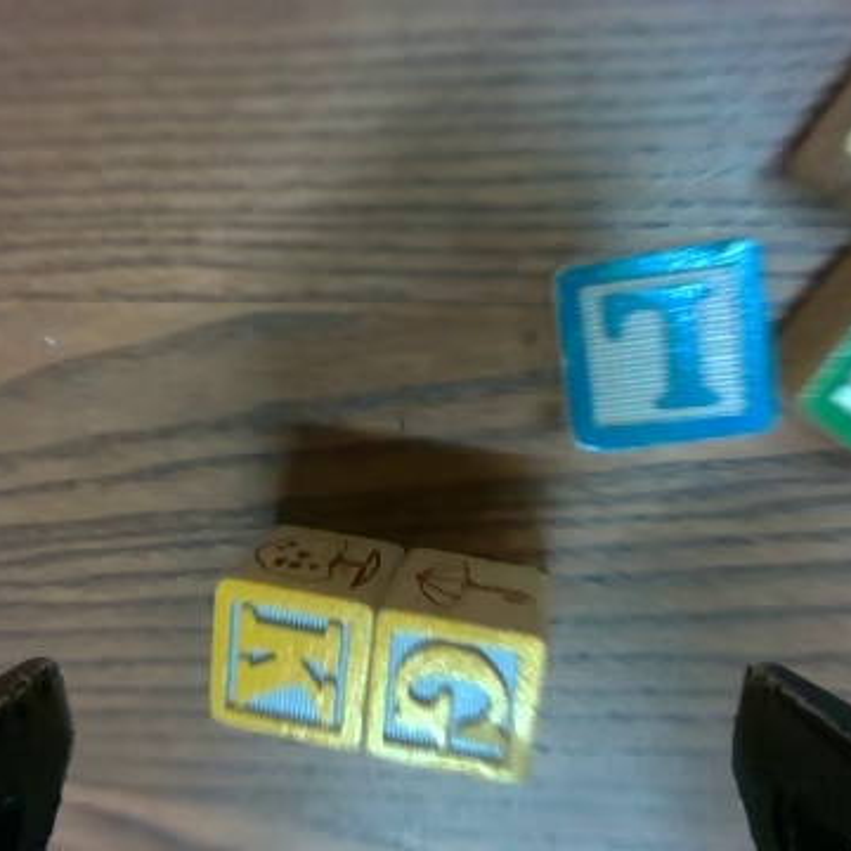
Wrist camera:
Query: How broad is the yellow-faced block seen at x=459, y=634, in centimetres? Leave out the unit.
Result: 2.9
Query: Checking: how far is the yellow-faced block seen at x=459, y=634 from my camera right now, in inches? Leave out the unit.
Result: 5.2
